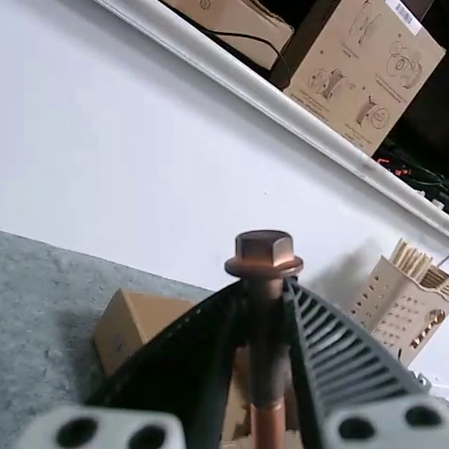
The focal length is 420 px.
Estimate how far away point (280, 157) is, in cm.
52.8
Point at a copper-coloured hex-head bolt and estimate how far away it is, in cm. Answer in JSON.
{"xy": [265, 256], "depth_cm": 11.2}
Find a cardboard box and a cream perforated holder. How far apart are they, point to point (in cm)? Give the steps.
Cardboard box: pixel (360, 56), depth ≈ 56.9 cm
Cream perforated holder: pixel (408, 295), depth ≈ 59.0 cm
Gap across the image ≈ 33.2 cm
Depth gap = 59.0 − 56.9 = 2.1 cm
Straight-line distance = √(gap across the image² + depth gap²) = √(33.2² + 2.1²) = 33.3 cm
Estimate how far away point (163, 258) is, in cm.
51.7
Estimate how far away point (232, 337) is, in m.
0.103
